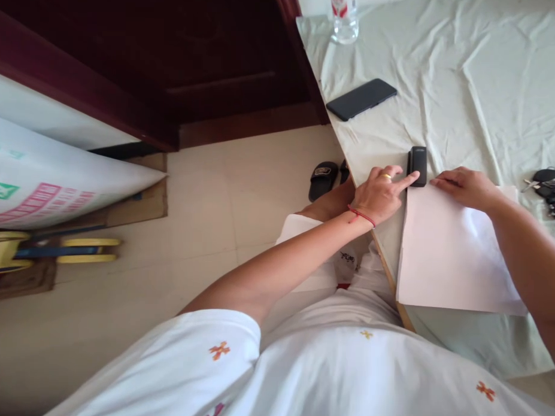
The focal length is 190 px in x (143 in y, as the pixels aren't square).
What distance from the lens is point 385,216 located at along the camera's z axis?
0.887 ft

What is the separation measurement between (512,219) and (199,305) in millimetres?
434

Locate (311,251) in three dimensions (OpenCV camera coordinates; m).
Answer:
(0.045, 0.081, 0.268)

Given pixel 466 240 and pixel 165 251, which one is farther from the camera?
pixel 165 251

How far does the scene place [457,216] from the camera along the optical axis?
0.833ft

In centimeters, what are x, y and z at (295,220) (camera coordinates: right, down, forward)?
(4.3, 4.1, 50.7)

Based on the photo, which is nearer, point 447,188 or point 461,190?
point 461,190

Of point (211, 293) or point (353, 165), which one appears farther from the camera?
point (353, 165)

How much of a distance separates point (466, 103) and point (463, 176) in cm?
29.3

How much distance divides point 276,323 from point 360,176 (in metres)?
0.41

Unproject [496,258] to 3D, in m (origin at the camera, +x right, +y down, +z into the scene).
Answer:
(0.375, 0.122, 0.215)

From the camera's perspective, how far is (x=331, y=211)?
529mm

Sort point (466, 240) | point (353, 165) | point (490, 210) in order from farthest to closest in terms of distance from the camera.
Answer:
1. point (353, 165)
2. point (466, 240)
3. point (490, 210)

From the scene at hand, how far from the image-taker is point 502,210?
177mm

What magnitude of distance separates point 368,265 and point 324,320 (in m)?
0.20

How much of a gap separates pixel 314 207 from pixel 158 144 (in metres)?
1.18

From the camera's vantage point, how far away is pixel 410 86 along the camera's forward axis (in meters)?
0.38

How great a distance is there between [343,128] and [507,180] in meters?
0.39

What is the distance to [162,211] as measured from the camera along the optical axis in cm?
135.5

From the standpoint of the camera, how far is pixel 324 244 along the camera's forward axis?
0.27 metres

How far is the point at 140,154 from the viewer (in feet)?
4.92

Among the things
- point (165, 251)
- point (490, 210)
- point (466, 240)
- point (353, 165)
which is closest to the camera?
point (490, 210)

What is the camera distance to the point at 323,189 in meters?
0.89
